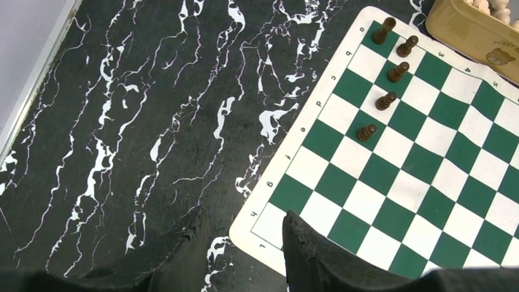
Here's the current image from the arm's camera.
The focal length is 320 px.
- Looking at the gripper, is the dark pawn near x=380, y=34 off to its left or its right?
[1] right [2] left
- [1]
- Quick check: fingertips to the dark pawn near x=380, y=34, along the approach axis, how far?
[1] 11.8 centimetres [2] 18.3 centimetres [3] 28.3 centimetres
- [3]
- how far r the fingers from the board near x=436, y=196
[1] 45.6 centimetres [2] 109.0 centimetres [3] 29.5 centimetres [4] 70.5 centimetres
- [3]
